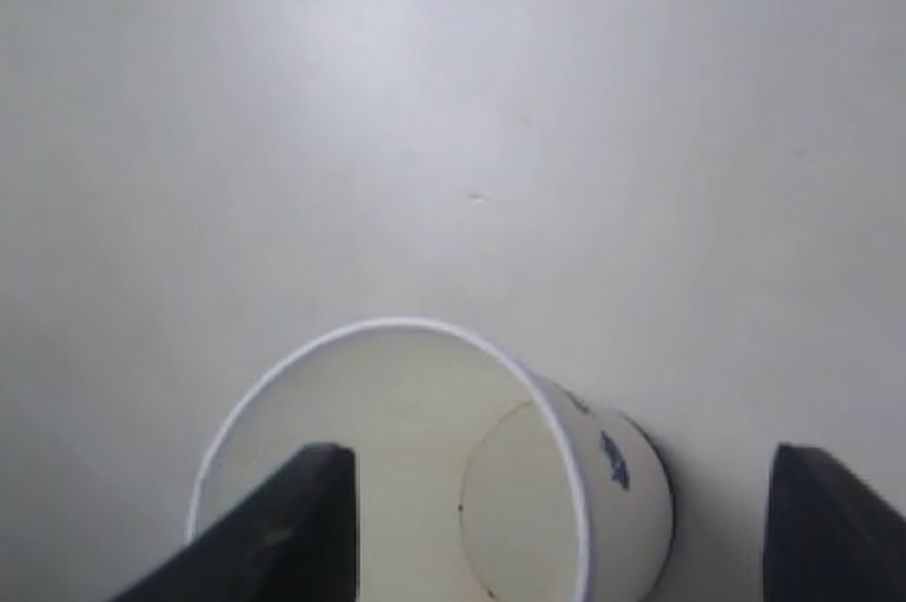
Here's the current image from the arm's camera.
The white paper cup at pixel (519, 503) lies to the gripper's left.
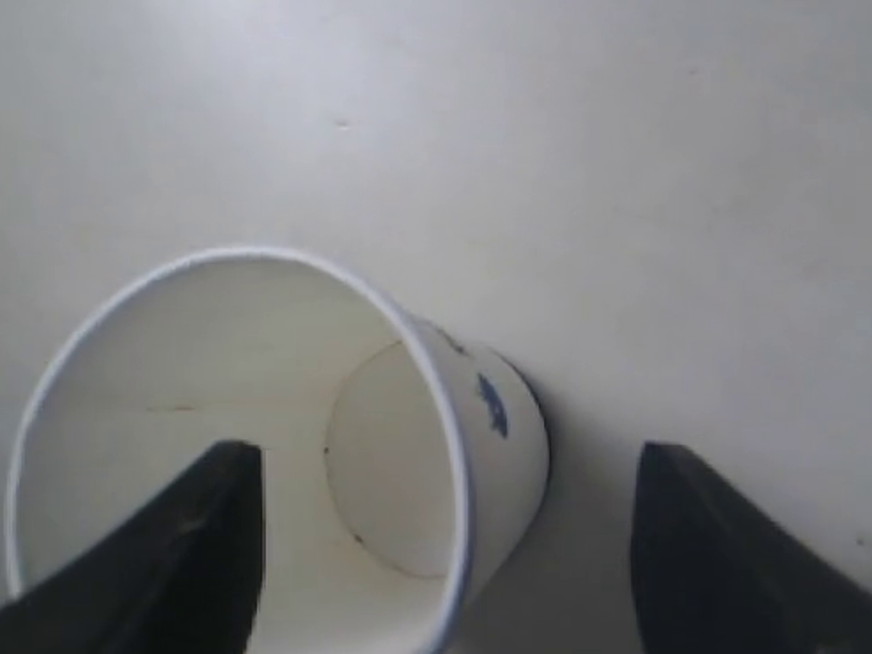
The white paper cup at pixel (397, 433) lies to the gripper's left.
